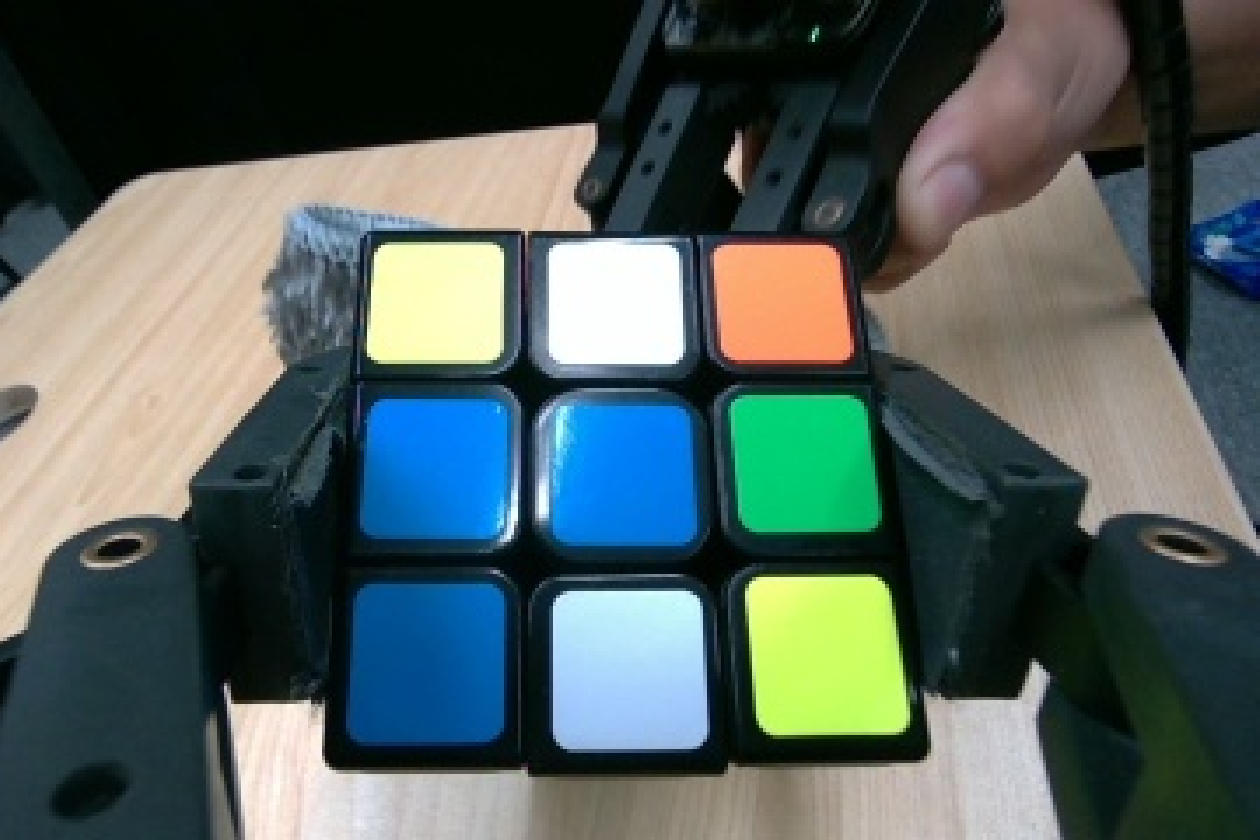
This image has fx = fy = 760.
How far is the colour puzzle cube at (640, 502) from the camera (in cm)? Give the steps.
Physical span ≈ 5.9 cm
Opposite edges: (351, 502), (894, 502)
Span in pixels = 894 − 351 = 543 px
Depth = focal length × physical span ÷ span in pixels = 760 × 5.9 ÷ 543 = 8.3 cm
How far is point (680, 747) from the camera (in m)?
0.07
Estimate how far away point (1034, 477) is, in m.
0.07
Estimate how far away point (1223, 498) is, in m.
0.22
